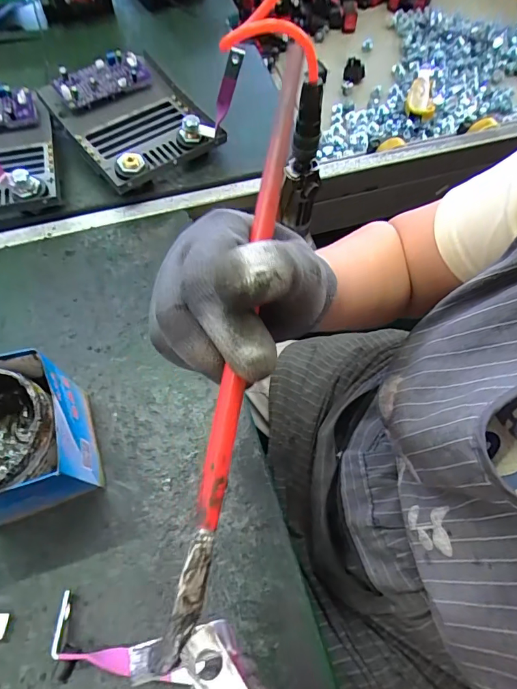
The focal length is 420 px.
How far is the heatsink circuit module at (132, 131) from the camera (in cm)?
51.5
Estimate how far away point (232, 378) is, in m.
0.18
